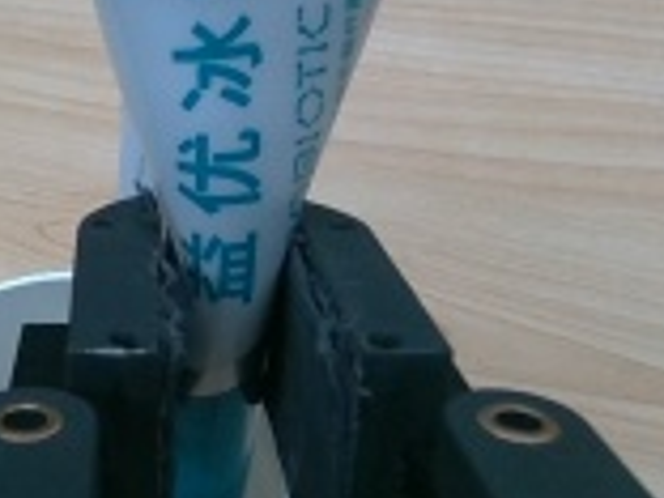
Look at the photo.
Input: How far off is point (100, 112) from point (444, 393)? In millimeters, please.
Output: Around 266 millimeters
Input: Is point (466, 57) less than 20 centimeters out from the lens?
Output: No
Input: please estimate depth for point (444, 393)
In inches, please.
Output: Around 3.1 inches
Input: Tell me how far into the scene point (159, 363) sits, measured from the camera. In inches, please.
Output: Around 2.9 inches
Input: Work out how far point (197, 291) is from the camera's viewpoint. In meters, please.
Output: Around 0.091 meters
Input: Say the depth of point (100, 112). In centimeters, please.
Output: Around 32.2 centimeters
